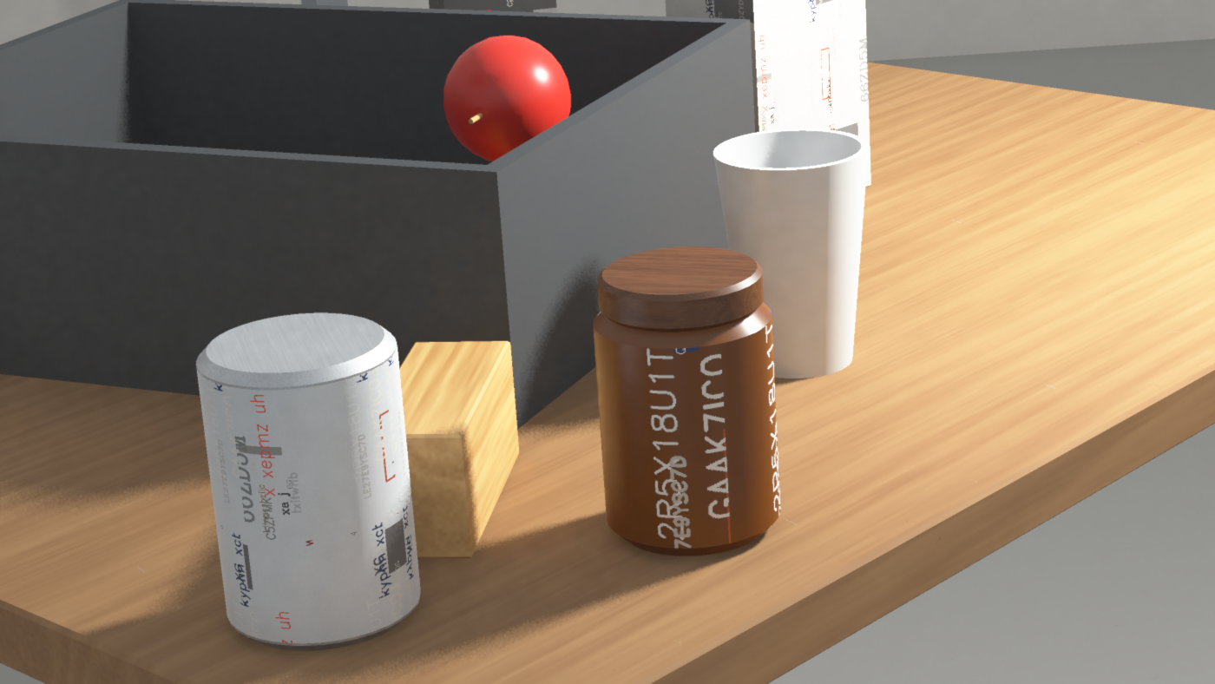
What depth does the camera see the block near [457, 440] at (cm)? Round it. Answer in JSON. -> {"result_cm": 102}
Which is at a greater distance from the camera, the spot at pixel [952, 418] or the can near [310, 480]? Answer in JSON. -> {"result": "spot at pixel [952, 418]"}
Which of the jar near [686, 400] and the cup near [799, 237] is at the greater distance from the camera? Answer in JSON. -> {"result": "cup"}
